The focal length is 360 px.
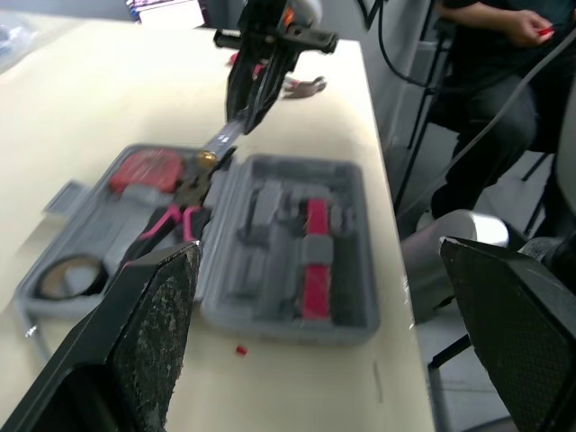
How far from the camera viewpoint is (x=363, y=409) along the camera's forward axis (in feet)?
0.714

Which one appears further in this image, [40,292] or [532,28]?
[532,28]

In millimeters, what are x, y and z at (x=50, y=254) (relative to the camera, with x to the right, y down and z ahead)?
(-180, 28, 261)

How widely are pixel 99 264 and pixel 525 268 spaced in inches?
10.24

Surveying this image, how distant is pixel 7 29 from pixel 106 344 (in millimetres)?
772

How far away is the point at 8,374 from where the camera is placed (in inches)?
8.84

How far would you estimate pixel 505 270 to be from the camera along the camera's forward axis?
0.239ft

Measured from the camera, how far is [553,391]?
6.1cm

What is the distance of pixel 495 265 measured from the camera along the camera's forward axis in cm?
7.6

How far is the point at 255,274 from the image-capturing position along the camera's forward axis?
26.5 centimetres

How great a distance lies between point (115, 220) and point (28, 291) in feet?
0.259

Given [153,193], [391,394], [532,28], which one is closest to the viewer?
[391,394]

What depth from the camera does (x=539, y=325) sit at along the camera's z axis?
0.063m

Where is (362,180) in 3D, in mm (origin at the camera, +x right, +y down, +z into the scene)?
(67, -34, 334)

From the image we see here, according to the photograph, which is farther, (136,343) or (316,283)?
(316,283)

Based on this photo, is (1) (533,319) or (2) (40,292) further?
(2) (40,292)

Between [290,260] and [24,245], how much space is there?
23.4 cm

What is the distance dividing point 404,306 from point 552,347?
0.702 feet

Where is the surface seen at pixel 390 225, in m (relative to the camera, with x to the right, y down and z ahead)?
(0.093, 0.008, 0.330)

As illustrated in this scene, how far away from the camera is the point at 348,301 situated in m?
0.250

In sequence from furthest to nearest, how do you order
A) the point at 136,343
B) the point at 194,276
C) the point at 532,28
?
the point at 532,28 → the point at 194,276 → the point at 136,343

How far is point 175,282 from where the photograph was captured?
0.081 m

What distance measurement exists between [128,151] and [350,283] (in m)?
0.256
